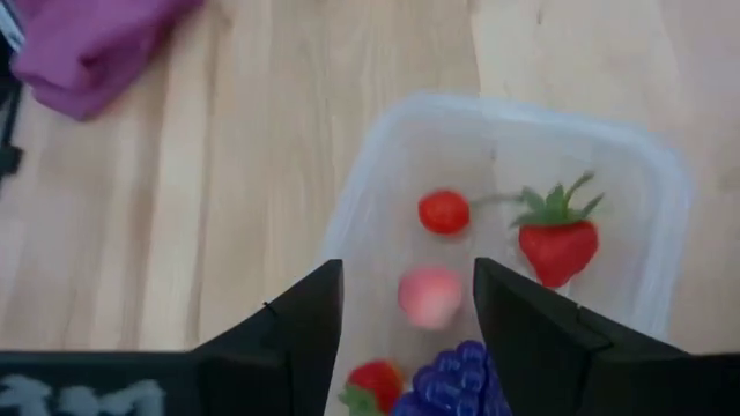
The span of the red cherry at pixel (445, 210) from edge to edge is 2.5 centimeters.
Between the red cherry at pixel (445, 210) and the strawberry at pixel (557, 244), the more distant from the lens is the red cherry.
The direct distance between the red cherry at pixel (445, 210) and the strawberry at pixel (557, 244) works out to 5.1 centimeters.
